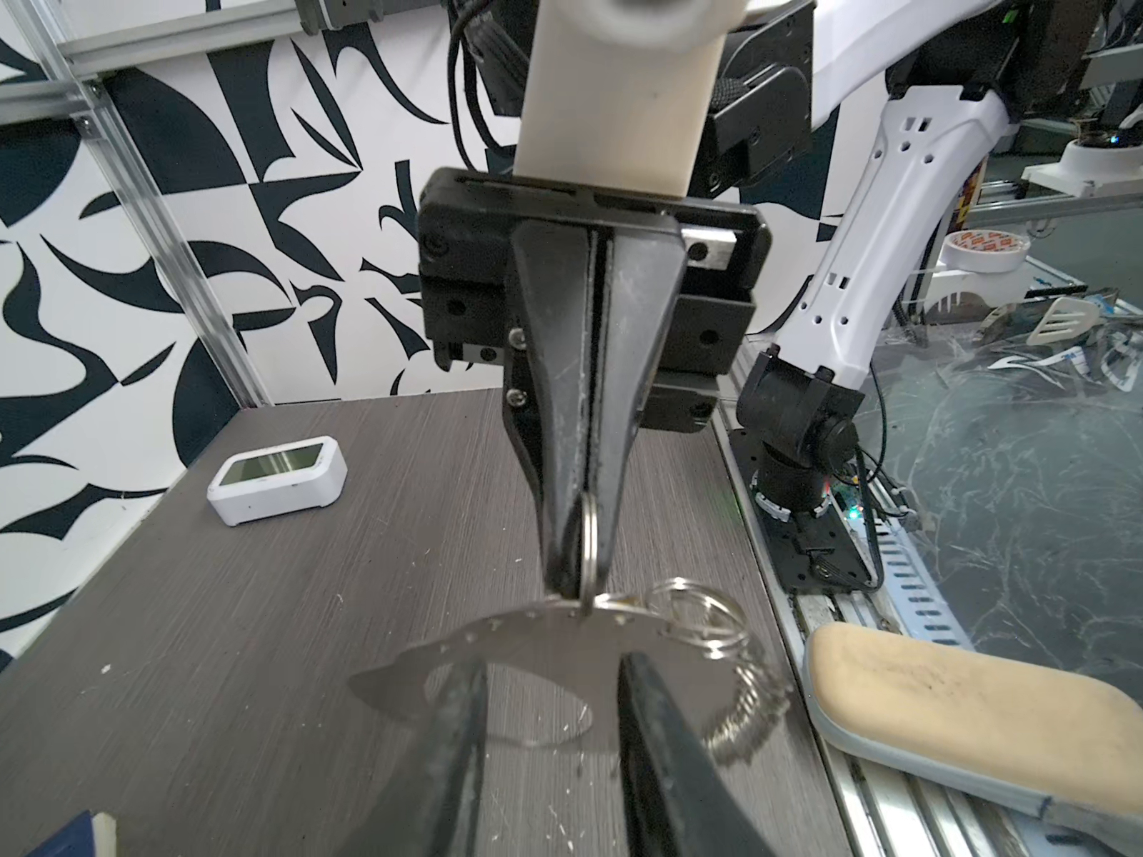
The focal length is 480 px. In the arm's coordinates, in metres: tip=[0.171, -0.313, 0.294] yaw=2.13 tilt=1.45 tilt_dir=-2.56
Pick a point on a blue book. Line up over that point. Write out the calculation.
Blue book: at (86, 828)
Spot straight below the gripper: below the picture
Gap right in the picture ≈ -0.353 m
Gap up in the picture ≈ 0.076 m
Picture right, in the arm's axes = (cos(yaw), sin(yaw)) = (cos(2.13), sin(2.13)) = (-0.531, 0.848)
Picture up, in the arm's axes = (-sin(yaw), cos(yaw)) = (-0.848, -0.531)
Move = gap right * picture right + gap up * picture up = -0.353 * (-0.531, 0.848) + 0.076 * (-0.848, -0.531) = (0.123, -0.340) m
New position = tip + move = (0.171, -0.313) + (0.123, -0.340) = (0.294, -0.653) m
Distance to move = sqrt(0.123^2 + (-0.340)^2) = 0.362 m
Already lined up (within 0.02 m)? 0.362 >= 0.02, so no
